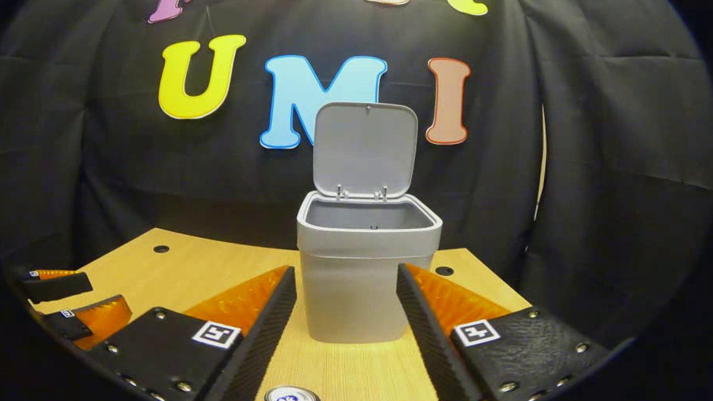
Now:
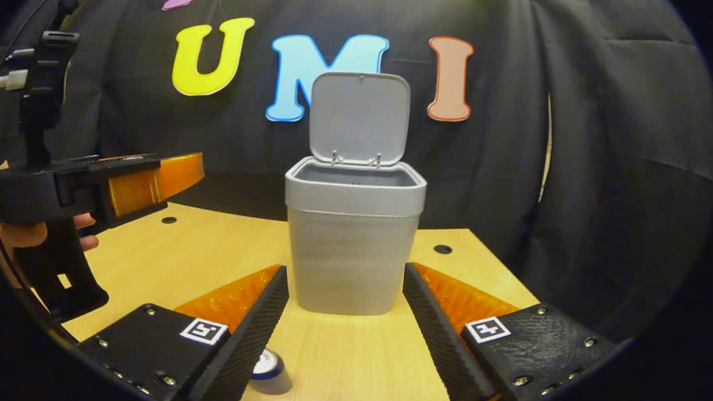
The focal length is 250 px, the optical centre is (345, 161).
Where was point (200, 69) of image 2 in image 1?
[189, 90]
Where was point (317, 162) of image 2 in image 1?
[322, 197]
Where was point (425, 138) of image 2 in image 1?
[423, 162]
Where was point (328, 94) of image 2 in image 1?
[333, 125]
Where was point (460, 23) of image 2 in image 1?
[457, 43]
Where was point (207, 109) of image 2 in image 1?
[196, 133]
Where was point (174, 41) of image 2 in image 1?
[161, 58]
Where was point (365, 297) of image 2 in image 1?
[378, 327]
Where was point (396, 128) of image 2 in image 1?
[402, 160]
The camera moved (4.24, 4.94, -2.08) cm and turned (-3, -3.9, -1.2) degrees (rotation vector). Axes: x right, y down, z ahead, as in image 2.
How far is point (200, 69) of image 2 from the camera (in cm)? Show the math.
Match in image 1: (189, 90)
Lens distortion: too large to triangulate
Estimated depth ≈ 68.0 cm
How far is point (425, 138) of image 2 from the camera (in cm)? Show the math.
Match in image 1: (423, 162)
Lens distortion: small
Corrected for the turn = (423, 162) rotated by (3, 3.9, 1.2) degrees = (442, 151)
Shift in x = 442 - 425 = 17 px
Pixels from centre = 442 - 345 = 97 px
Depth = (focal length × move right - pixels from centre × move ahead) / shift = (250 × 4.24 - 97 × (-2.08)) / 17 = (1060 - (-201.76)) / 17 = 1261.76 / 17 = 74.2 cm
